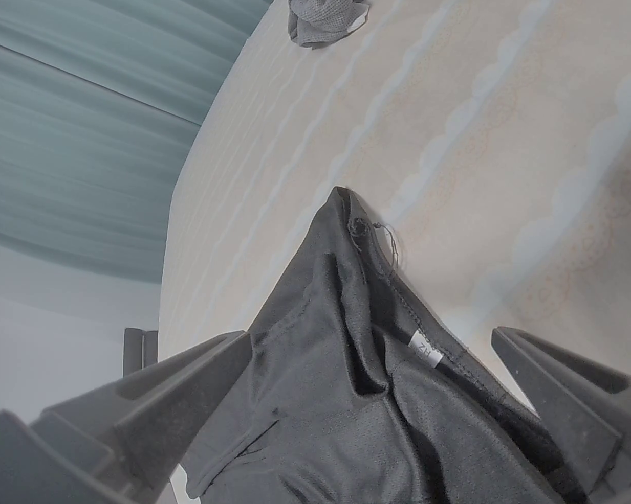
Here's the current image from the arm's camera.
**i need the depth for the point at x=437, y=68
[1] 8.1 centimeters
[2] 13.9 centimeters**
2

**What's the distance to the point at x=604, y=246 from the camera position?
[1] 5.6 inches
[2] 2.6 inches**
2

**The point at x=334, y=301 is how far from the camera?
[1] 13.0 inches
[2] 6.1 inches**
2

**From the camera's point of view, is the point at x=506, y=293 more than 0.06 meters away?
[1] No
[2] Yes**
2

